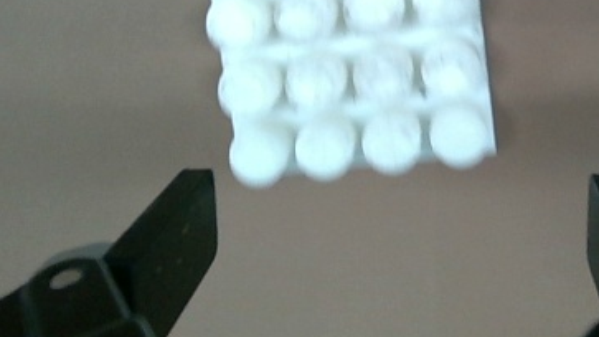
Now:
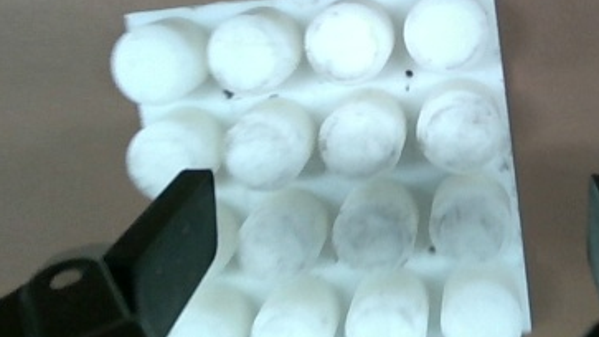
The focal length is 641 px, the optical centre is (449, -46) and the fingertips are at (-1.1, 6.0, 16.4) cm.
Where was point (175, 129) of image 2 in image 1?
[241, 1]
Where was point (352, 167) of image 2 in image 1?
[367, 26]
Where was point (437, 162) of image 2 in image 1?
[428, 24]
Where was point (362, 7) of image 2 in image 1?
out of view
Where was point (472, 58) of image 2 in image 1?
out of view
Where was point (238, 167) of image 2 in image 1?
[285, 28]
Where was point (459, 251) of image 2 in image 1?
[443, 88]
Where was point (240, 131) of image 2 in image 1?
[287, 2]
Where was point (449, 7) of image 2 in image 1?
out of view
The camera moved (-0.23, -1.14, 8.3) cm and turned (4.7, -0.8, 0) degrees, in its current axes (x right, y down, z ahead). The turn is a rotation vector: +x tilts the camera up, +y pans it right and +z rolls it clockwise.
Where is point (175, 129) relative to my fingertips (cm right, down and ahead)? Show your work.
In image 1: (241, 1)
Lens distortion: small
Corrected for the turn = (241, 1) rotated by (-4.7, 0.8, 0) degrees = (249, 54)
Shift in y = 54 − 129 = -75 px
Pixels from centre = 54 − (-46) = 100 px
Depth = (focal length × move down − pixels from centre × move ahead) / shift = (641 × (-1.14) − 100 × 8.3) / (-75) = (-730.74 − 830) / (-75) = -1560.74 / (-75) = 20.8 cm
Right of the camera = (x − centre x) × depth / focal length = (175 − 449) × 20.8 / 641 = -8.9 cm
Down from the camera = (y − centre y) × depth / focal length = (129 − (-46)) × 20.8 / 641 = 5.7 cm
From the fingertips = (right, down, depth) − fingertips = (-8.9, 5.7, 20.8) − (-1.1, 6.0, 16.4) = (-7.8, -0.3, 4.4) cm
Between the fingers? no
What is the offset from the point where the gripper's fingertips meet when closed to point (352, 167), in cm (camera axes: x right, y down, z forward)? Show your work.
In image 1: (367, 26)
Lens distortion: small
Corrected for the turn = (367, 26) rotated by (-4.7, 0.8, 0) degrees = (375, 80)
Shift in y = 80 − 167 = -87 px
Pixels from centre = 80 − (-46) = 126 px
Depth = (focal length × move down − pixels from centre × move ahead) / shift = (641 × (-1.14) − 126 × 8.3) / (-87) = (-730.74 − 1045.8) / (-87) = -1776.54 / (-87) = 20.4 cm
Right of the camera = (x − centre x) × depth / focal length = (352 − 449) × 20.4 / 641 = -3.1 cm
Down from the camera = (y − centre y) × depth / focal length = (167 − (-46)) × 20.4 / 641 = 6.8 cm
From the fingertips = (right, down, depth) − fingertips = (-3.1, 6.8, 20.4) − (-1.1, 6.0, 16.4) = (-2.0, 0.8, 4.0) cm
Between the fingers? no
